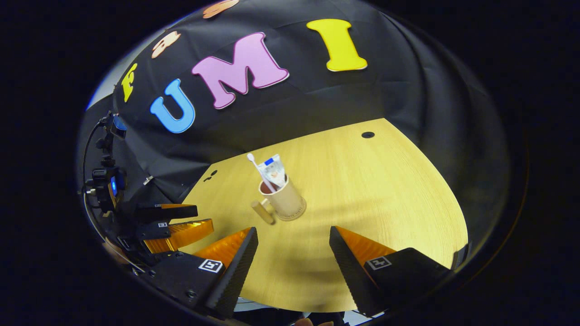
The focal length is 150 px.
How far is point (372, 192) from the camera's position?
31.6cm

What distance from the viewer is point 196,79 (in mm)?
430

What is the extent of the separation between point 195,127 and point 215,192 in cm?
40.5

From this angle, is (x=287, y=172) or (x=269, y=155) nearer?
(x=287, y=172)

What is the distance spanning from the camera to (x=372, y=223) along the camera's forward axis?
0.254 m

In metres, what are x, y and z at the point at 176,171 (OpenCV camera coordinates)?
(-0.855, 0.040, 0.844)

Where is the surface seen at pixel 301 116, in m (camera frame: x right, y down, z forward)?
(0.047, -0.256, 0.616)

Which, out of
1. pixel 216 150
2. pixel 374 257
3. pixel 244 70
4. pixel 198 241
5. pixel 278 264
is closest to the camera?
pixel 374 257

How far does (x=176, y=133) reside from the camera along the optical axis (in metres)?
0.643

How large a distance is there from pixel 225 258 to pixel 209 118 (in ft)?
2.352

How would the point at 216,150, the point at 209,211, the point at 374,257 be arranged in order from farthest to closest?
the point at 216,150 > the point at 209,211 > the point at 374,257

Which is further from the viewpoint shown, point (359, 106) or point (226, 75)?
point (359, 106)

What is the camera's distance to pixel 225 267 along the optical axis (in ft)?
0.218

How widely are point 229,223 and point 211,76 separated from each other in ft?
2.168

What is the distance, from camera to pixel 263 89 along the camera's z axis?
511mm

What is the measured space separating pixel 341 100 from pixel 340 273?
657mm

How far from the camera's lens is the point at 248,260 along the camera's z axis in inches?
3.79

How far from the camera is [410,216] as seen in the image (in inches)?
8.47

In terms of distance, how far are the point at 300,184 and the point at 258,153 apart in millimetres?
387

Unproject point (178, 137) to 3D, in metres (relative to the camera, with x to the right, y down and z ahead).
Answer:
(-0.671, -0.201, 0.665)

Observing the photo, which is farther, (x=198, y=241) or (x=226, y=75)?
(x=226, y=75)

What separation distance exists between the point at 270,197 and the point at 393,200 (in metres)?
0.286

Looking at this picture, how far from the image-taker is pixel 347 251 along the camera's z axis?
0.287 feet
